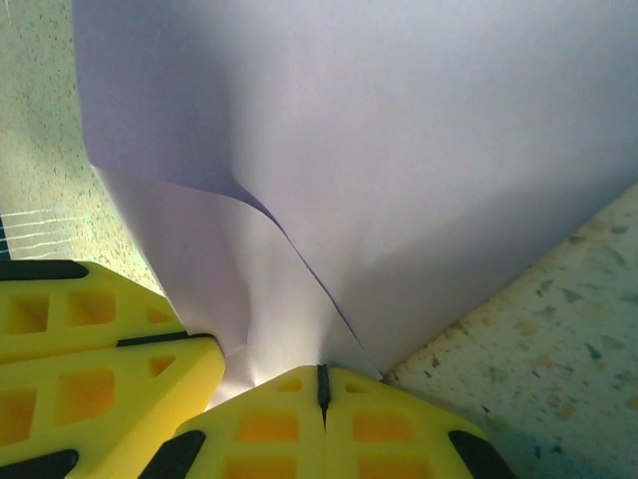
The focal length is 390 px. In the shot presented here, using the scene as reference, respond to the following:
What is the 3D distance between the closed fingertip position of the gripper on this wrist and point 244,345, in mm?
26

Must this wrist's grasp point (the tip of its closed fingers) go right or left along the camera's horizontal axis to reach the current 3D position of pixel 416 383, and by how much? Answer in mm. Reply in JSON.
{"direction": "right", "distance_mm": 17}

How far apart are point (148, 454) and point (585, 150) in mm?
92

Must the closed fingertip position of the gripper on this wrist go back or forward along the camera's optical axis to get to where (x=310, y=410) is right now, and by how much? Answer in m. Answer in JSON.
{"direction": "back", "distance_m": 0.024}

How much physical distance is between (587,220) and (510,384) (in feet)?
0.095

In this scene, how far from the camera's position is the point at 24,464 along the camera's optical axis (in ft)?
0.209

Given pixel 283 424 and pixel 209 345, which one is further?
pixel 209 345

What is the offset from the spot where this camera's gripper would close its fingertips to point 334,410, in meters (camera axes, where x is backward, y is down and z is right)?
(0.024, -0.005, 0.001)

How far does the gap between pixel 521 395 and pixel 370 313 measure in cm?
3.0

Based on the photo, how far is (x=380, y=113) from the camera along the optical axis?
66 millimetres

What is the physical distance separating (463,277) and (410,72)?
0.034m

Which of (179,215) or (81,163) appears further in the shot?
(81,163)

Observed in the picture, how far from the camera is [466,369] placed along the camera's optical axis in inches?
2.68

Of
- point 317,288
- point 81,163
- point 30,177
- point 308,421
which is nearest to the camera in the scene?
point 308,421

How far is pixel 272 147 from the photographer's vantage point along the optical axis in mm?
83

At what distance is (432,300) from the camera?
0.069m

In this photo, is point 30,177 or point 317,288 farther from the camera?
point 30,177

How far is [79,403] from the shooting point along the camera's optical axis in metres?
0.077

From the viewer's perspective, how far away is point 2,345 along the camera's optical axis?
0.254ft

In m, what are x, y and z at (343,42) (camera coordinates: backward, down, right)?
(-0.067, -0.035, 0.004)

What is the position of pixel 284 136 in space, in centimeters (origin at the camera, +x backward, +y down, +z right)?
(-8.0, -2.2, -0.7)

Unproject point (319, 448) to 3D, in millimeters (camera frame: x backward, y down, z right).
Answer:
(-58, 30, 0)

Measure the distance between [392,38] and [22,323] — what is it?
0.316ft

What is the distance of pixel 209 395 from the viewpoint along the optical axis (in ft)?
0.316

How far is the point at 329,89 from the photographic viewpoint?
71 mm

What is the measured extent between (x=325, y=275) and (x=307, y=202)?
0.053 ft

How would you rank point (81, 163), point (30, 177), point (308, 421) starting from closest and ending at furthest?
point (308, 421) < point (81, 163) < point (30, 177)
